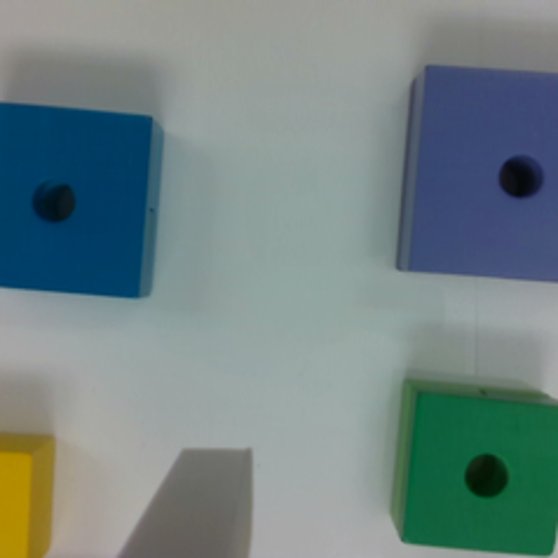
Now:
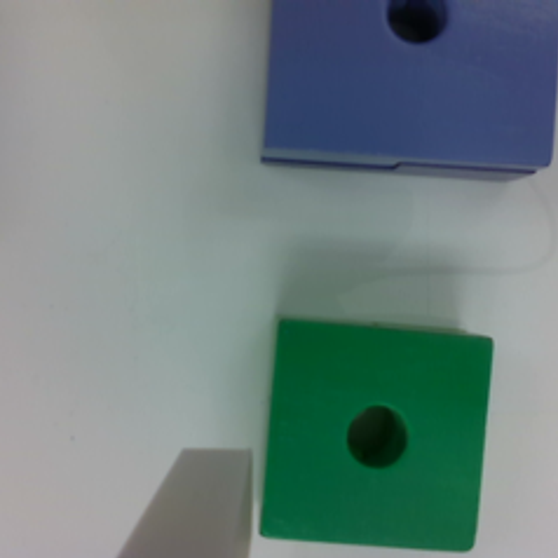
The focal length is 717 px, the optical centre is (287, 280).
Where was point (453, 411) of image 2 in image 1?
[541, 459]
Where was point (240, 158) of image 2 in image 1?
[380, 263]
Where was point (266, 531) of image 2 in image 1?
[406, 539]
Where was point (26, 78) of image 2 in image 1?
[228, 207]
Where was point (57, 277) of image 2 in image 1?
[248, 350]
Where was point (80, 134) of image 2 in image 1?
[265, 247]
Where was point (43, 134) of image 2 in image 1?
[239, 248]
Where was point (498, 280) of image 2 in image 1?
out of view
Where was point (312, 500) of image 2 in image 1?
[440, 518]
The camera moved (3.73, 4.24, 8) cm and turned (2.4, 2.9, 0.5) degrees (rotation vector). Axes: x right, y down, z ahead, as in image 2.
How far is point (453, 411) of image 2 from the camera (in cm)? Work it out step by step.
Match in image 1: (541, 459)
Lens distortion: small
Corrected for the turn = (541, 459) rotated by (-2.4, -2.9, -0.5) degrees = (505, 486)
Shift in y = 486 - 411 = 75 px
Pixels from centre = 486 - 280 = 206 px
Depth = (focal length * move down - pixels from centre * move ahead) / shift = (717 * 4.24 - 206 * 8) / 75 = (3040.08 - 1648) / 75 = 1392.08 / 75 = 18.6 cm
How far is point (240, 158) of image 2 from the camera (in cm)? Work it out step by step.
Match in image 1: (380, 263)
Lens distortion: small
Corrected for the turn = (380, 263) rotated by (-2.4, -2.9, -0.5) degrees = (343, 292)
Shift in y = 292 - 158 = 134 px
Pixels from centre = 292 - 280 = 12 px
Depth = (focal length * move down - pixels from centre * move ahead) / shift = (717 * 4.24 - 12 * 8) / 134 = (3040.08 - 96) / 134 = 2944.08 / 134 = 22.0 cm
